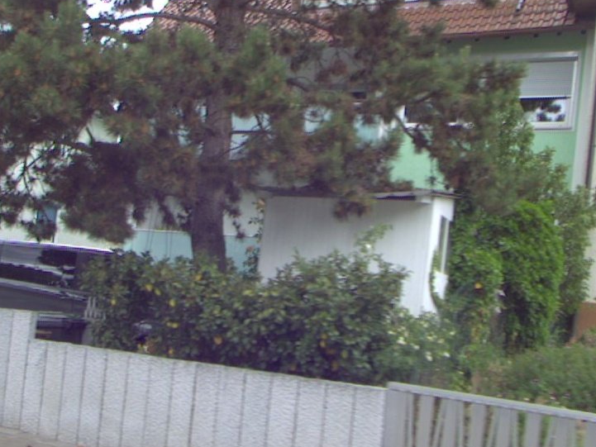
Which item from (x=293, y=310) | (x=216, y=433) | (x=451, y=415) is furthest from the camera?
(x=293, y=310)

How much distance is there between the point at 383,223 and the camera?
28.7ft

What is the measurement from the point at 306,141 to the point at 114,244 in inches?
86.9

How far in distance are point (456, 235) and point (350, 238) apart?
4.20ft

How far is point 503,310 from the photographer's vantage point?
33.6 ft

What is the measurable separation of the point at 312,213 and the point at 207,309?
6.45 ft

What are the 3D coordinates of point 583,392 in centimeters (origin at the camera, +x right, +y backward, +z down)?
(271, -792, 156)

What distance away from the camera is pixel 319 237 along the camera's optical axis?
9002mm

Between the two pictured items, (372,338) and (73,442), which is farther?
(73,442)

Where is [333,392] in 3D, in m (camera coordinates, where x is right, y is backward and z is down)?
(0.29, -6.68, 1.34)

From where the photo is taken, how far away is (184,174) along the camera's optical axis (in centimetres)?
824

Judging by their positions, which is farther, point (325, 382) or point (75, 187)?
point (75, 187)

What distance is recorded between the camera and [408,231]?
8.64m

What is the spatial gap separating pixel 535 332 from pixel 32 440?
6475 mm

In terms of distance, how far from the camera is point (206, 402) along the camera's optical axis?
7.18m

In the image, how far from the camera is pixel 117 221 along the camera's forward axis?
8.39 m

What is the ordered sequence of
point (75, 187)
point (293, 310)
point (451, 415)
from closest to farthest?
point (451, 415)
point (293, 310)
point (75, 187)

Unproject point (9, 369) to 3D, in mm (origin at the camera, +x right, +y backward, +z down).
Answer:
(-3029, -8231, 1462)

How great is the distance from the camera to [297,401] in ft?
22.4

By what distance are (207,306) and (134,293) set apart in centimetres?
111

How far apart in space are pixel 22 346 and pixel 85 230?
1.34m

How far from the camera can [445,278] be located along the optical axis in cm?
908
